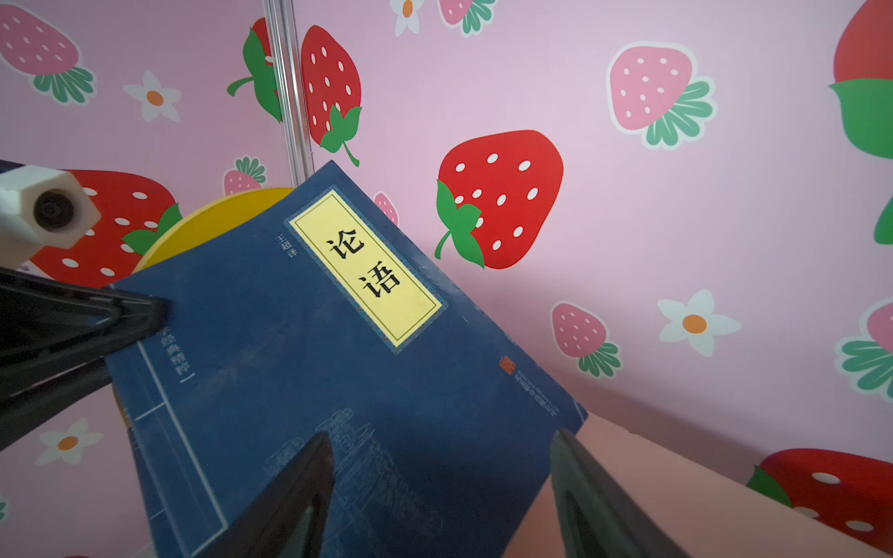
How does the arm need to move the fingertips, in the gripper frame, to reach the navy book at pixel 321,332? Give it in inches. Roughly is fine. Don't use digits.
Left two inches / up zero inches / forward two inches

Can you confirm the yellow label at pixel 370,272 lies to the right of the end effector? Reply YES or NO.
NO

Looking down the gripper's axis, how far ahead of the tips is the yellow label at pixel 370,272? Give it in inches. Roughly is fine. Don't use digits.
Three inches

From the camera's perspective on the wrist, up or down to point at the yellow label at pixel 370,272?
Up

